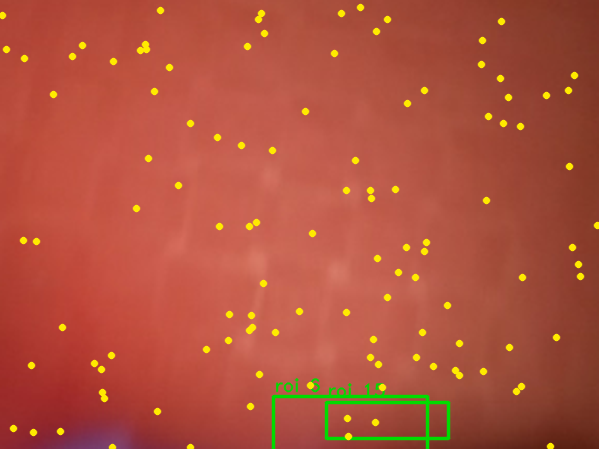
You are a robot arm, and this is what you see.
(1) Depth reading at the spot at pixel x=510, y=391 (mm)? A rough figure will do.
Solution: I'd say 93 mm.
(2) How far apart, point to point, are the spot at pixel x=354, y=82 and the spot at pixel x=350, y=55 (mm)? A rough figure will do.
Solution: Straight line: 4 mm.
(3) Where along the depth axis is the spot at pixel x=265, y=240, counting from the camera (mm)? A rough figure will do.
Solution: I'd say 88 mm.
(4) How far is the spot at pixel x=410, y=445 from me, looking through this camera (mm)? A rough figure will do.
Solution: Depth: 88 mm.
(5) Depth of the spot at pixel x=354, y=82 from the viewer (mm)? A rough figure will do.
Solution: About 94 mm from the camera.
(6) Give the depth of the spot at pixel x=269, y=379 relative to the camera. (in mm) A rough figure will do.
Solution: It's 85 mm away.
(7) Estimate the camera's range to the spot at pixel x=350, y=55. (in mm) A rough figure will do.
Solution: That's 95 mm.
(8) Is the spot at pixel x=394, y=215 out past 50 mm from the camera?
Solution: yes
